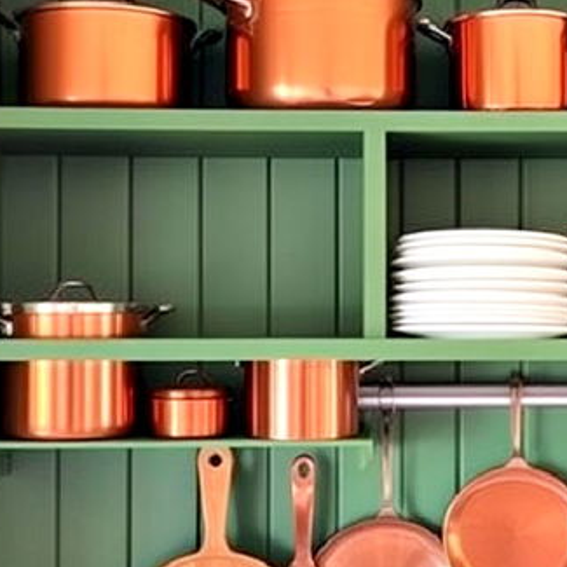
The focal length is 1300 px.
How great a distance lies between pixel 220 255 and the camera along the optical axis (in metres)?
1.88

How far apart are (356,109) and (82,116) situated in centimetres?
34

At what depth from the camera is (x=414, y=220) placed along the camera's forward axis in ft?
6.13

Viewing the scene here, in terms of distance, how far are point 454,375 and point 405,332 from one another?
9.8 inches

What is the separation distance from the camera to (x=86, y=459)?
1890 millimetres

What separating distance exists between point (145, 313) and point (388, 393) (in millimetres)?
364

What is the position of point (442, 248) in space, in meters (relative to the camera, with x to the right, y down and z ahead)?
(0.20, -0.04, 1.62)

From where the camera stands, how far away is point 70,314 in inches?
64.2

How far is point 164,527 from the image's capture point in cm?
189

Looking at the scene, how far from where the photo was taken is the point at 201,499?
73.4 inches

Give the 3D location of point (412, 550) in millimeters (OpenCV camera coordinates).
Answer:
(185, 382, 1863)

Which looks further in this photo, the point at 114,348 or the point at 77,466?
the point at 77,466

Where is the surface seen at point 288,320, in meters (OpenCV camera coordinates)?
(0.01, 0.05, 1.87)

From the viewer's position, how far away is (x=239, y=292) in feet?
6.16

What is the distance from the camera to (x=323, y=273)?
6.15 ft

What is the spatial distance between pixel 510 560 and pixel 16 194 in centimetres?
88

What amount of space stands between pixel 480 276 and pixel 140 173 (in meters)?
0.55

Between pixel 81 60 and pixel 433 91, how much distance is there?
1.71 ft

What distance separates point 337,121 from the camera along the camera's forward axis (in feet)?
5.21
